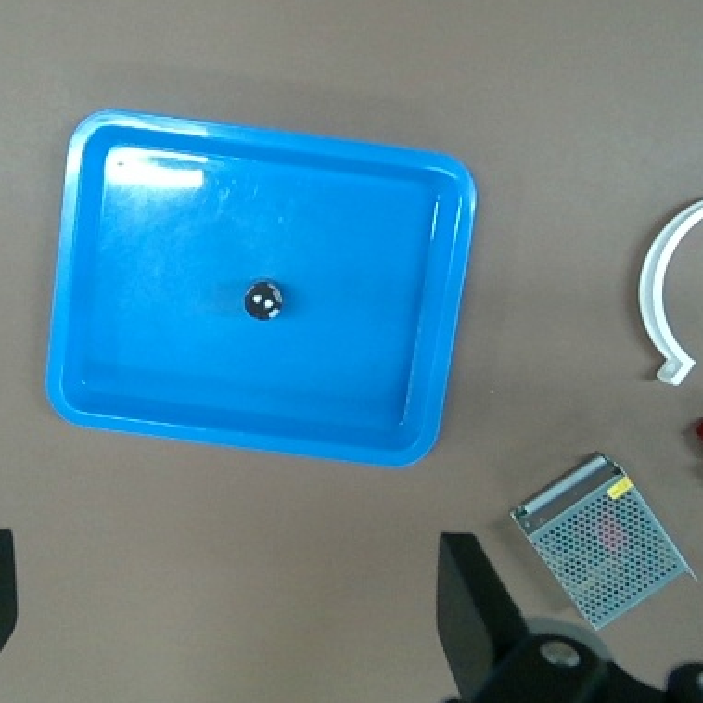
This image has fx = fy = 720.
Q1. To put the white curved clip dead centre, is aiming the camera a bit more to the left the correct fix?
A1. no

Q2. If I push the white curved clip from its right side, will it move toward the centre or away from the centre of the photo?
A2. toward the centre

